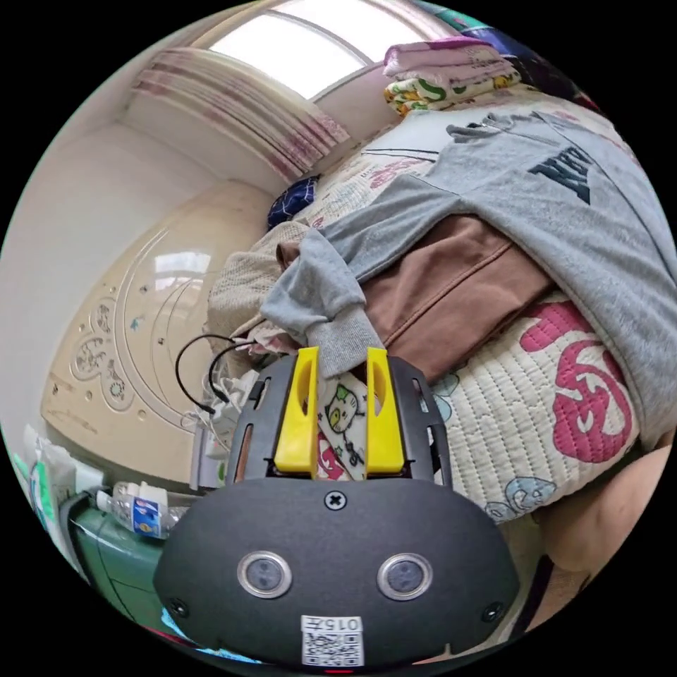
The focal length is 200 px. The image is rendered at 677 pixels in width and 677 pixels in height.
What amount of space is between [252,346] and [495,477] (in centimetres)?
43.6

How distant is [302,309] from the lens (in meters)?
0.34

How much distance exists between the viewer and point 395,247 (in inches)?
12.85

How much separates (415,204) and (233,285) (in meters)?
0.57

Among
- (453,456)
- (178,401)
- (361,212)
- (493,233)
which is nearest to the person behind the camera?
(453,456)

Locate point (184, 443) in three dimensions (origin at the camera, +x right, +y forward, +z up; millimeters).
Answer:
(-560, 525, -355)

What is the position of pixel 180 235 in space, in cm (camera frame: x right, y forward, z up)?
(-94.5, 83.5, 64.4)

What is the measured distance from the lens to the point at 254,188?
160.3cm

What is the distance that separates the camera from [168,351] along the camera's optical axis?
59.7 centimetres

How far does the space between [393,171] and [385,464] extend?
0.92m

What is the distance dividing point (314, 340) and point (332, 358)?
0.04 meters

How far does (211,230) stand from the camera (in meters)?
1.02

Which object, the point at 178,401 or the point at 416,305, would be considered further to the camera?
the point at 178,401

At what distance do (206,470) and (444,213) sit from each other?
972 millimetres

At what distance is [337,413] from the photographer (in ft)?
0.94

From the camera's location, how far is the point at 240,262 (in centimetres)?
62.2

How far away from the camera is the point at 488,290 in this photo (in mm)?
205

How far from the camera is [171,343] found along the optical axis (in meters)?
0.62

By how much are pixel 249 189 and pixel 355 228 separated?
198.8cm

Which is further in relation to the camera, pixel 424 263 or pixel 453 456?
pixel 424 263

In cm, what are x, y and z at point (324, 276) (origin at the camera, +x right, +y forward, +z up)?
(-2.6, 32.9, 11.7)

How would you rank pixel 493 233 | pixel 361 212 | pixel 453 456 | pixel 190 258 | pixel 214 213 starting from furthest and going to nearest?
pixel 214 213 → pixel 190 258 → pixel 361 212 → pixel 493 233 → pixel 453 456

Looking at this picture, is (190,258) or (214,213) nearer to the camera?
(190,258)
